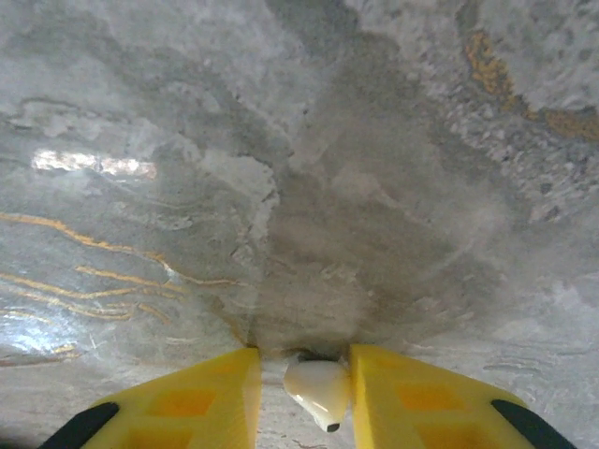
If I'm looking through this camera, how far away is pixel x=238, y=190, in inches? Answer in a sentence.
The distance from the camera to pixel x=238, y=190 is 2.5 in.
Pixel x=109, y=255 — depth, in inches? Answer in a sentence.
The range from the camera to pixel x=109, y=255 is 2.8 in.
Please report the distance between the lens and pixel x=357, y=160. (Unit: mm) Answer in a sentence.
The z-distance from the camera to pixel x=357, y=160 is 60 mm.
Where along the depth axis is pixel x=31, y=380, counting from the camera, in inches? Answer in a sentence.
Pixel x=31, y=380 is at a depth of 3.8 in.
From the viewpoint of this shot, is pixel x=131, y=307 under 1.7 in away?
no
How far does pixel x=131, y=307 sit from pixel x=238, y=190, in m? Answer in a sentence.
The estimated distance from pixel x=131, y=307 to pixel x=238, y=190 is 0.040 m.
